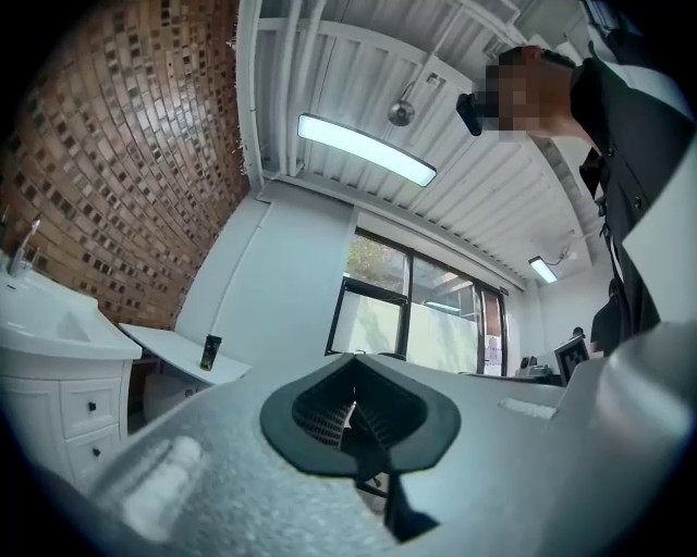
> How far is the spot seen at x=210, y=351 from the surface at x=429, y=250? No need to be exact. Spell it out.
Two hundred sixty-two centimetres
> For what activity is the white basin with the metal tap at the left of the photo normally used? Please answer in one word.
Washing
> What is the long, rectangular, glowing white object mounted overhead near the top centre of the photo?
It is a ceiling light fixture.
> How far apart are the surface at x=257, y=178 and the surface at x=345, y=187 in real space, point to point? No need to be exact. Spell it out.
One hundred eleven centimetres
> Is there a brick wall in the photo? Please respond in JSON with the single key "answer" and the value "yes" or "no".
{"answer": "yes"}
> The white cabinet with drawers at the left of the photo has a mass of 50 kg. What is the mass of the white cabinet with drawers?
The mass of the white cabinet with drawers is 50 kg.
